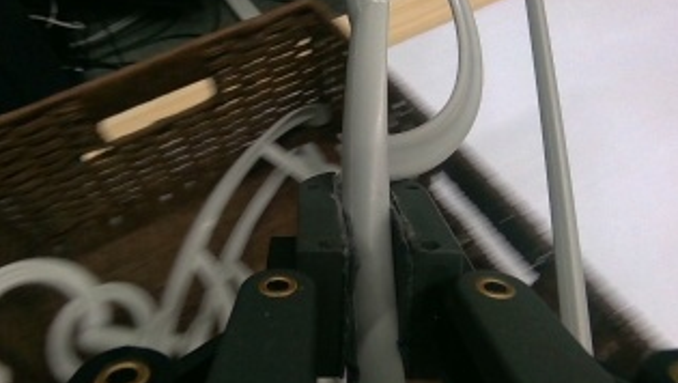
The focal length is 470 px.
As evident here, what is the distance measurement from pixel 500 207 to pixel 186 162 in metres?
0.240

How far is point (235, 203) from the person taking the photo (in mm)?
367

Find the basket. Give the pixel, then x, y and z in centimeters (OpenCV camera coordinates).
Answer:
(57, 140), at (-18.2, -3.3, 29.0)

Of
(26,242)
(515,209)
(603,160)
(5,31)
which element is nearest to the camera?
(515,209)

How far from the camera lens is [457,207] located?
10.94 inches

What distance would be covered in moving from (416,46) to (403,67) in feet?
0.116

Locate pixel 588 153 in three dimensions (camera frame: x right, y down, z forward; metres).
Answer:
(0.206, -0.031, 0.395)

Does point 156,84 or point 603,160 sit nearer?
point 156,84

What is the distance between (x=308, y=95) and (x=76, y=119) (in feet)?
0.574

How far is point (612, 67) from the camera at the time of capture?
45.3 cm

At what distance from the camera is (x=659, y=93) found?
432 millimetres

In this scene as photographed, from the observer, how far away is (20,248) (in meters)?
0.310

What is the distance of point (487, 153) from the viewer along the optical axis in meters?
0.399

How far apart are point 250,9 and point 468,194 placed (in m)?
1.560

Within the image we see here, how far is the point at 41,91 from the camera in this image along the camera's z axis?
3.786 ft

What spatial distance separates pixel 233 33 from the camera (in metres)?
0.307

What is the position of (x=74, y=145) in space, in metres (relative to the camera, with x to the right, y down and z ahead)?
(-0.175, -0.031, 0.300)

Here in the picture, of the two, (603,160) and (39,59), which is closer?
(603,160)
